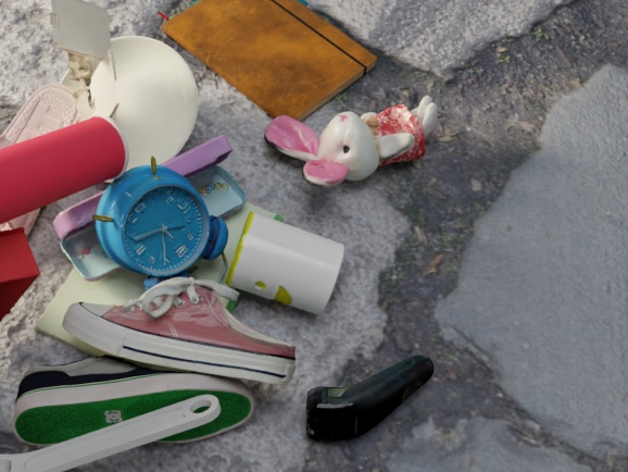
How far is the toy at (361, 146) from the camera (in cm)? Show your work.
Opposite edges: (265, 139), (437, 115)
True span parallel to the image plane ≈ 20.1 cm
Span in the image = √((437 - 265)² + (139 - 115)²) = 174 px
Focal length ≈ 1000 px
Distance = focal length · true span / span in the image = 1000 · 20.1 / 174 = 115.5 cm
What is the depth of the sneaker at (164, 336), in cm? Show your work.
Opposite edges: (63, 317), (295, 349)
True span parallel to the image plane ≈ 23.2 cm
Span in the image = √((295 - 63)² + (349 - 317)²) = 234 px
Distance = focal length · true span / span in the image = 1000 · 23.2 / 234 = 99.1 cm
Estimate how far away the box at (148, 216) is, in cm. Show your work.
Opposite edges: (65, 254), (241, 188)
True span parallel to the image plane ≈ 20.9 cm
Span in the image = √((241 - 65)² + (254 - 188)²) = 188 px
Distance = focal length · true span / span in the image = 1000 · 20.9 / 188 = 111.2 cm
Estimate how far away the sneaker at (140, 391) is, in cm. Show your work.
Opposite edges: (14, 402), (253, 399)
True span parallel to the image plane ≈ 23.6 cm
Span in the image = √((253 - 14)² + (402 - 399)²) = 239 px
Distance = focal length · true span / span in the image = 1000 · 23.6 / 239 = 98.7 cm
